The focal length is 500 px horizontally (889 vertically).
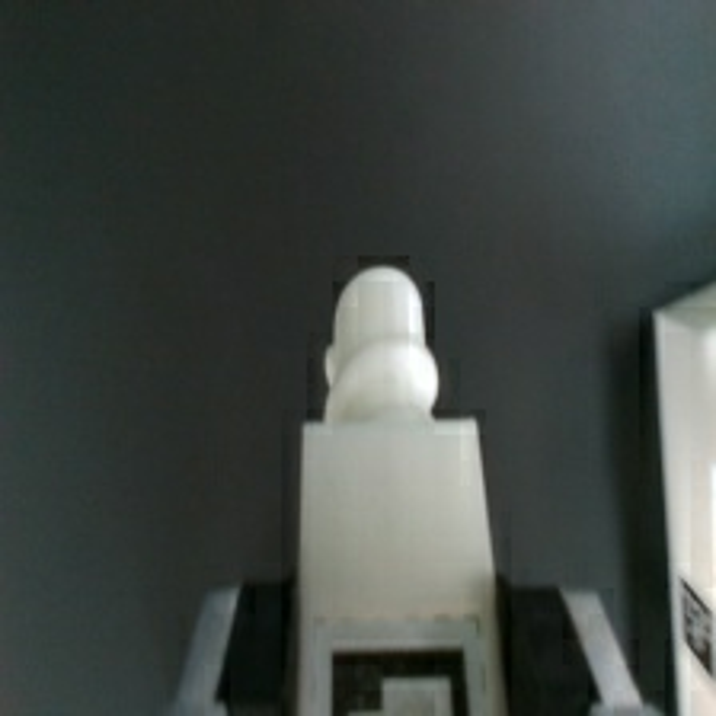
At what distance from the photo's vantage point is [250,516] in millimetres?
227

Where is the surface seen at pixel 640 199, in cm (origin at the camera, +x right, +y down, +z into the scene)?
(12.1, -3.7, 22.1)

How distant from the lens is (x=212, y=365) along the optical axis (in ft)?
0.714

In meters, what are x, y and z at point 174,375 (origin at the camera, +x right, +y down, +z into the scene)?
(-0.081, 0.006, 0.217)

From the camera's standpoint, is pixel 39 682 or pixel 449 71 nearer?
pixel 449 71

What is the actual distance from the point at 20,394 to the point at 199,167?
94 millimetres

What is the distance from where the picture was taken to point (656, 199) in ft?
0.725

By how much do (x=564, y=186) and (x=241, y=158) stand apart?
0.450 feet

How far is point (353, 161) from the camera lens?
0.692 feet

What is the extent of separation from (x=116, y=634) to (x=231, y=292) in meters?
0.104

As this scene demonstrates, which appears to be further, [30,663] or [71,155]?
[30,663]

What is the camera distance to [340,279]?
0.217 metres

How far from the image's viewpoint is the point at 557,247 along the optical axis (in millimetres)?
221

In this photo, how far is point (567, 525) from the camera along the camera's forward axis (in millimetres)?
237

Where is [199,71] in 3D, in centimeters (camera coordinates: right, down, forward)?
(-6.5, -6.3, 20.3)

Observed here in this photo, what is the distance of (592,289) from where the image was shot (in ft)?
0.735

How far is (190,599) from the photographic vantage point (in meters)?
0.230

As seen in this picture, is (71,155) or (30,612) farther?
(30,612)

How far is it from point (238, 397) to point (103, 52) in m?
0.093

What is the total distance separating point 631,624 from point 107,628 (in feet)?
0.809

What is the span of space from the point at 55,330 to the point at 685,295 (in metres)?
0.273
